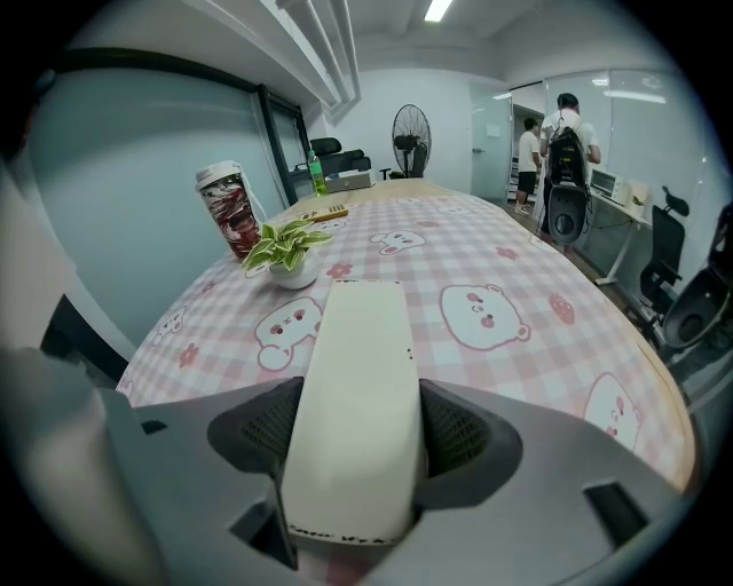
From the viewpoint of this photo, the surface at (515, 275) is 17.0 cm away.
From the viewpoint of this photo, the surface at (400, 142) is 140.4 cm away.
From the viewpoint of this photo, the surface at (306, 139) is 157.4 cm away.
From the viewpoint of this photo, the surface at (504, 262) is 19.2 cm away.
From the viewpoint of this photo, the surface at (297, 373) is 12.2 cm away.
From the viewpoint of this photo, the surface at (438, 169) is 251.5 cm away.
